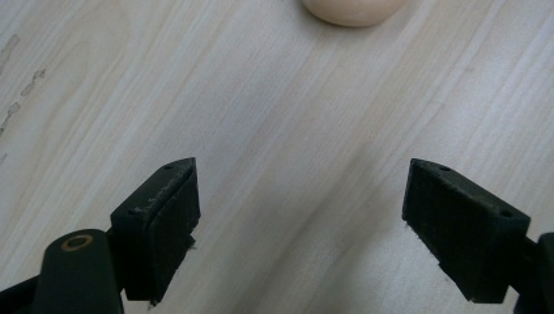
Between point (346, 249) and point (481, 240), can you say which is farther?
point (346, 249)

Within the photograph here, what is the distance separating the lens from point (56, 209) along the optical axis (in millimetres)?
148

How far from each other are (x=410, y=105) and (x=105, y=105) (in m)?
0.155

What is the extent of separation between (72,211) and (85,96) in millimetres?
61

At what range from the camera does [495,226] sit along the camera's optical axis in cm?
6.3

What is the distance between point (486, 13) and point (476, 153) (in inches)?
2.62

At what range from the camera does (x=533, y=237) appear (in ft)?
0.405

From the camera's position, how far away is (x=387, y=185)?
131 mm

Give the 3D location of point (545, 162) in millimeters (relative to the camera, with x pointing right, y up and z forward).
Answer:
(119, -2, 125)

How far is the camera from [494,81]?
130 millimetres

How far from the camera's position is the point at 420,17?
0.445 ft

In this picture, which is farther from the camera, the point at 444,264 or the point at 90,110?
the point at 90,110

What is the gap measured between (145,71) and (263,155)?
0.252ft

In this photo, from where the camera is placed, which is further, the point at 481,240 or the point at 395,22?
the point at 395,22

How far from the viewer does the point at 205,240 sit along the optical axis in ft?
0.455

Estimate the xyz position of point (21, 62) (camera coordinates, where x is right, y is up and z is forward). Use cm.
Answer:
(-14.2, 5.3, 15.7)

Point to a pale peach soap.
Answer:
[353,9]

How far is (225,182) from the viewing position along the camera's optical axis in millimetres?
140
